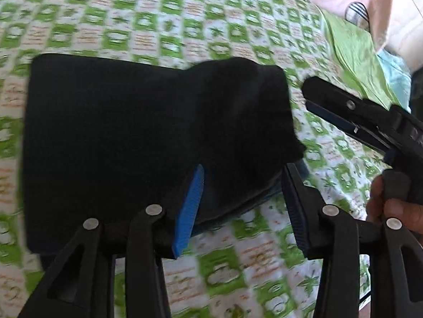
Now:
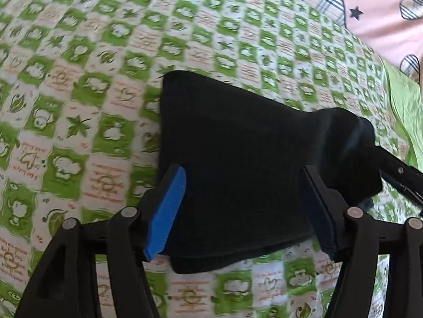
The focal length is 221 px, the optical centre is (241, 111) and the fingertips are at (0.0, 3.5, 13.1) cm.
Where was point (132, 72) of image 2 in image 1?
[21, 70]
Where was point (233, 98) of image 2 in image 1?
[81, 70]
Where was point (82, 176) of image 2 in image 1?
out of view
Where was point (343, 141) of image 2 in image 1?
[230, 96]
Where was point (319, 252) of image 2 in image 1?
[244, 240]
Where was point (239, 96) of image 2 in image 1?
[93, 65]
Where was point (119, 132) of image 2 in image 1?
[7, 132]
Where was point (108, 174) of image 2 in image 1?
[1, 176]
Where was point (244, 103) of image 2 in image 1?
[91, 72]
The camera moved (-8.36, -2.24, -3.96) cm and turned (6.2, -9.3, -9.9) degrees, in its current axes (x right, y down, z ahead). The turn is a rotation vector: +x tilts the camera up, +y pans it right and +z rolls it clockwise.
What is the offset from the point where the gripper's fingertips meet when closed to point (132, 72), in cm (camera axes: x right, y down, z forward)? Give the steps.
Same point in image 1: (21, 70)
Lens distortion: too large to triangulate
Depth by eye ≈ 23.4 cm
Right of the camera ≈ -12.9 cm
Down from the camera ≈ -4.5 cm
Offset = (right, down, depth) − fingertips = (-12.9, -4.5, 23.4) − (0.0, 3.5, 13.1) = (-12.9, -8.0, 10.3) cm
Between the fingers? no
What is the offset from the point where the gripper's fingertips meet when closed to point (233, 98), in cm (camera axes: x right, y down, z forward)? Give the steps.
Same point in image 1: (81, 70)
Lens distortion: too large to triangulate
Depth by eye ≈ 19.5 cm
Right of the camera = (x − centre x) × depth ÷ focal length = (233 − 241) × 19.5 ÷ 221 = -0.7 cm
Down from the camera = (y − centre y) × depth ÷ focal length = (98 − 111) × 19.5 ÷ 221 = -1.1 cm
Offset = (right, down, depth) − fingertips = (-0.7, -1.1, 19.5) − (0.0, 3.5, 13.1) = (-0.7, -4.6, 6.4) cm
Between the fingers? no
